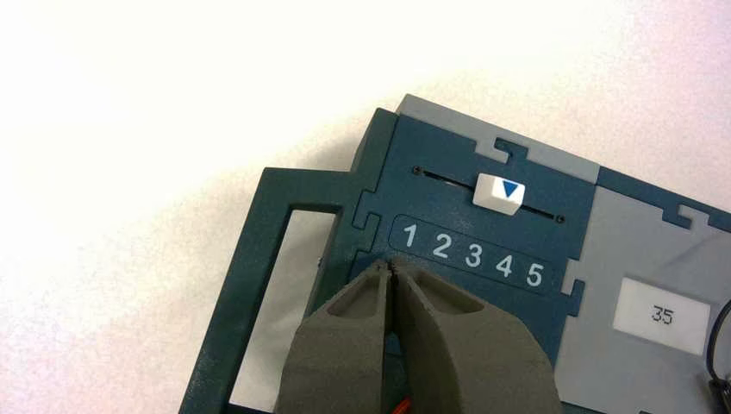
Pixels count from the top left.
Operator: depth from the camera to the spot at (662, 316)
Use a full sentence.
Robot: The spot at (662, 316) appears at a camera distance of 17.4 cm.
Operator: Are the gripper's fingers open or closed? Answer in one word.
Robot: closed
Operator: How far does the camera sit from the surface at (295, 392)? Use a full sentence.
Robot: From the look of it, the surface at (295, 392) is 6.9 cm from the camera.
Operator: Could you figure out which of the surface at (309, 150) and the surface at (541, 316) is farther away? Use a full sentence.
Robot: Comparing the surface at (541, 316) and the surface at (309, 150), the more distant object is the surface at (309, 150).
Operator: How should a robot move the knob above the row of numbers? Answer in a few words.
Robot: Grip it gently and slide it along the slot
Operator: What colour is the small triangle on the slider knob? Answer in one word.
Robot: blue
